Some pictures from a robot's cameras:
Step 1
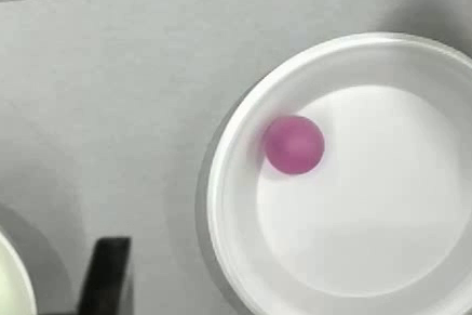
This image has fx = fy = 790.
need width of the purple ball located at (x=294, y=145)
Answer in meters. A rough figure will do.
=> 0.04
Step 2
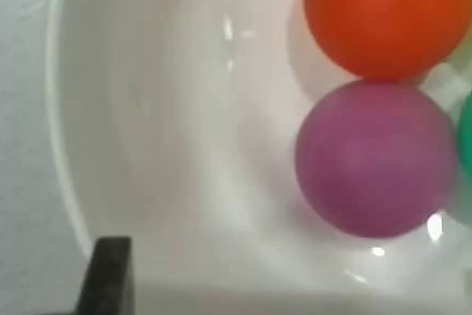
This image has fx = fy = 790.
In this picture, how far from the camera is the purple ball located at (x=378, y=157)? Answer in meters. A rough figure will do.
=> 0.18
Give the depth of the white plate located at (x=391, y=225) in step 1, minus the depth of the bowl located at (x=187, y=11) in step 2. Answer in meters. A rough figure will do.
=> 0.38
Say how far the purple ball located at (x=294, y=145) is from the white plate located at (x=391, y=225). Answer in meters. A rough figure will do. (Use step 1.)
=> 0.11
